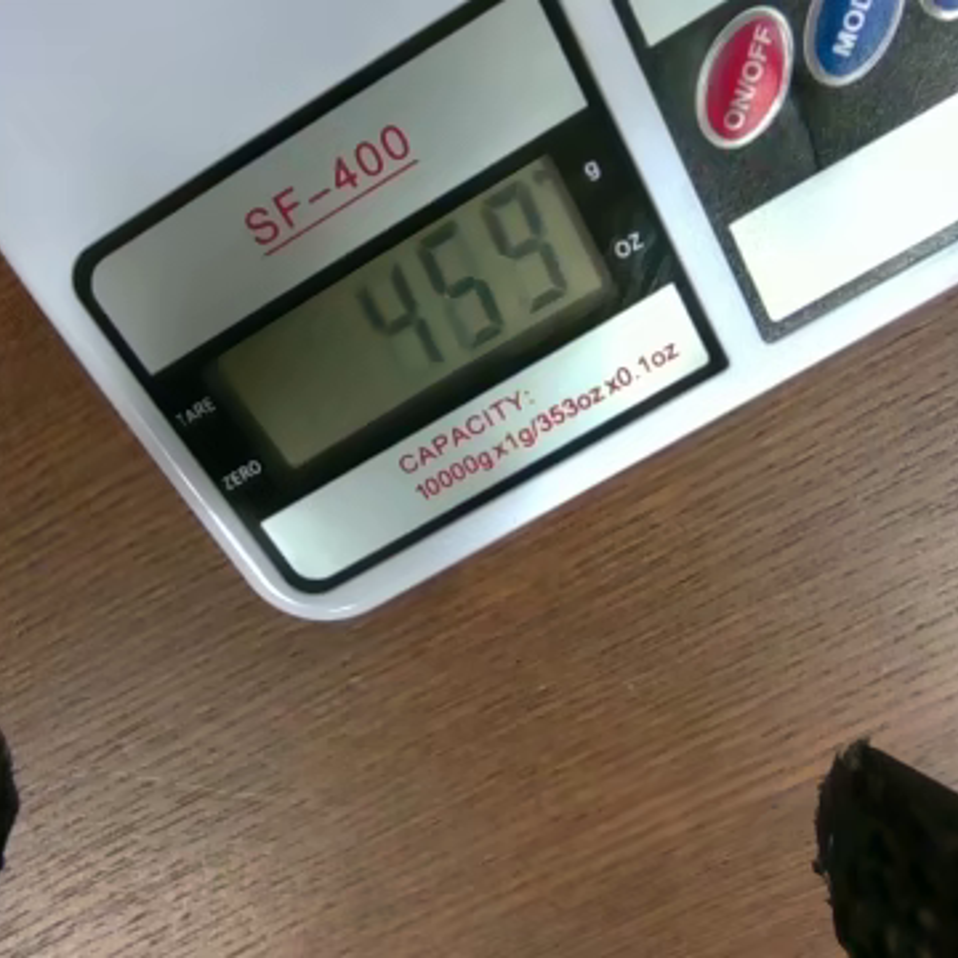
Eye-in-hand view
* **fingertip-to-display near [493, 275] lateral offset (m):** 0.009 right
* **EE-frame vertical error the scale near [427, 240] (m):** 0.051 up
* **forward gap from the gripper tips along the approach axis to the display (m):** 0.041
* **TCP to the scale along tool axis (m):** 0.041
